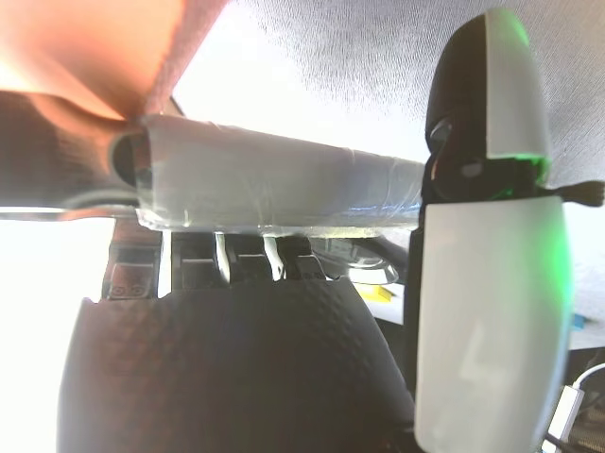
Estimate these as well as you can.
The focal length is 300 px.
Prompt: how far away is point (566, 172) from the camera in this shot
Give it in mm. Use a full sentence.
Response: From the lens, point (566, 172) is about 164mm away.

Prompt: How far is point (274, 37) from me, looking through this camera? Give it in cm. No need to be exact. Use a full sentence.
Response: Point (274, 37) has a depth from the camera of 14cm.

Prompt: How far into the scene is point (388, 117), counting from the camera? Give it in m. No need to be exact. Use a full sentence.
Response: The camera is separated from point (388, 117) by 0.17m.

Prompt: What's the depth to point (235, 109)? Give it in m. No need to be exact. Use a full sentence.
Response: Point (235, 109) appears at a camera distance of 0.20m.

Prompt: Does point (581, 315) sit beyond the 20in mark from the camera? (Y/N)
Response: N

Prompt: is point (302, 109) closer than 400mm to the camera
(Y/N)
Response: Y

